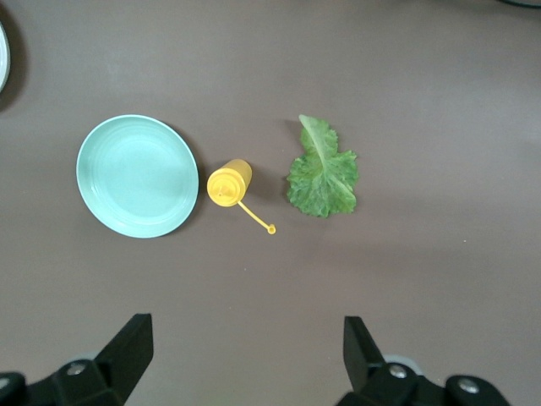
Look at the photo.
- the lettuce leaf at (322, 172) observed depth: 51.3 cm
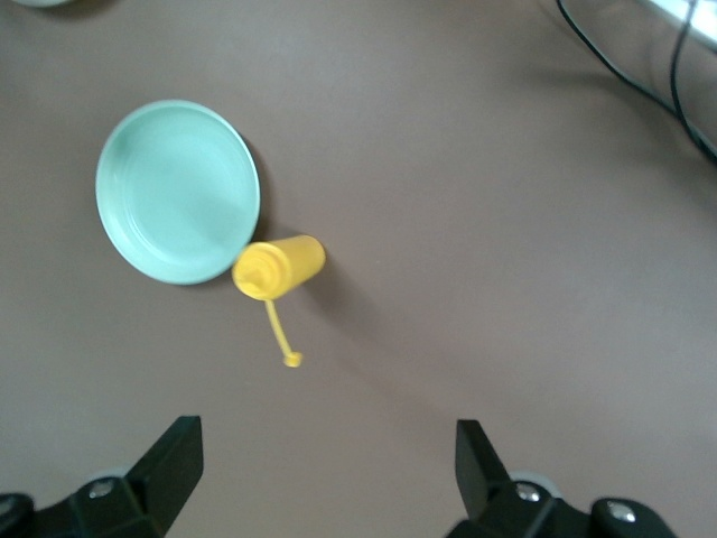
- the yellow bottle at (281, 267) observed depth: 35.0 cm
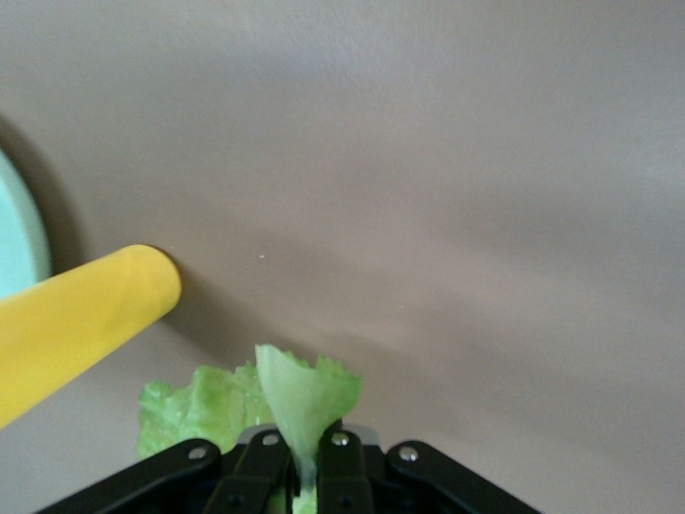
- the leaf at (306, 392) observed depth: 13.5 cm
